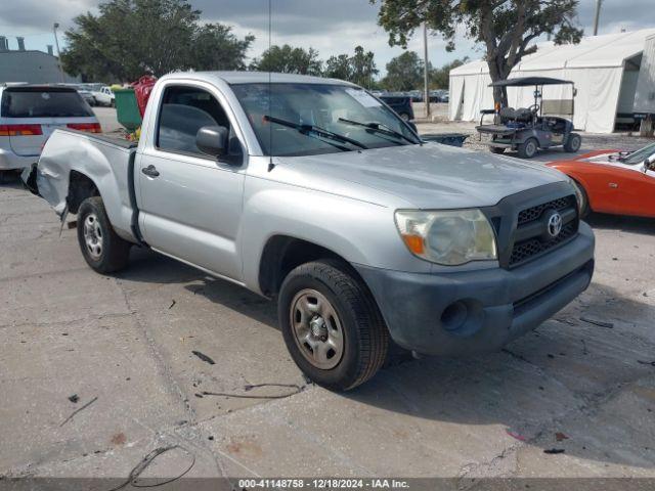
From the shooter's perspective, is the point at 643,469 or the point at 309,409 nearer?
the point at 643,469

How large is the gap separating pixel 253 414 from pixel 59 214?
395cm

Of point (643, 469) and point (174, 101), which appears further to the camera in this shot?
point (174, 101)

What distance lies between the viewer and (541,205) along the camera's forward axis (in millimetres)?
3375

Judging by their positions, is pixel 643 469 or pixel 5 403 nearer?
pixel 643 469

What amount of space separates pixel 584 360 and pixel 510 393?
77 centimetres

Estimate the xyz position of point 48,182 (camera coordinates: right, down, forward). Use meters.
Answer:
(-2.94, -0.66, 6.11)

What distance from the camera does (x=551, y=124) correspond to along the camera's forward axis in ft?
53.7

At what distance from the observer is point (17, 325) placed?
4426 millimetres

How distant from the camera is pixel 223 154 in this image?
3.79 m

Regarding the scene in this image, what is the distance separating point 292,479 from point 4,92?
30.8ft

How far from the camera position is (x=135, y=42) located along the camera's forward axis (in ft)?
131

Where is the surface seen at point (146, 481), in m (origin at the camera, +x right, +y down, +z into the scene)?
(-0.84, 1.10, 2.70)

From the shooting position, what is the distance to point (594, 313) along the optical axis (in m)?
4.72

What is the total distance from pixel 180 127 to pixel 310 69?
2930 cm

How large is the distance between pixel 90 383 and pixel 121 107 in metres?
5.27

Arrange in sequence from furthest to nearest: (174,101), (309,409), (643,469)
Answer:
(174,101), (309,409), (643,469)

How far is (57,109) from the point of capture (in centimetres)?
998

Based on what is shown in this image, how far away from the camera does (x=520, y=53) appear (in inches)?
741

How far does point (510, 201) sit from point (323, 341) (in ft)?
4.30

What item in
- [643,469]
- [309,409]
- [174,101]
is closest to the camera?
[643,469]

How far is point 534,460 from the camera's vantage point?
2852 millimetres

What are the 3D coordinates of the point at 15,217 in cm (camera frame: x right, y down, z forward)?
(-440, -40, 818)
